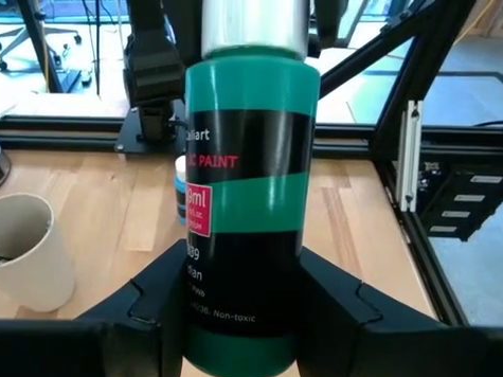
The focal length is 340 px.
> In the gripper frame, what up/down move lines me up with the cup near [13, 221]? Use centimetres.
8.9 centimeters down
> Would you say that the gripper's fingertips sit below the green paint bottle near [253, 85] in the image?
Yes
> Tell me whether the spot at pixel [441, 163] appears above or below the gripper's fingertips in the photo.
Above
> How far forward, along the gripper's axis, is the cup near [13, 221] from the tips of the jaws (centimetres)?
About 21.7 centimeters
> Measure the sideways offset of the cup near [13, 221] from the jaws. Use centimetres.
20.1 centimeters left
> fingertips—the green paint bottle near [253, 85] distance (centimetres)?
About 5.6 centimeters
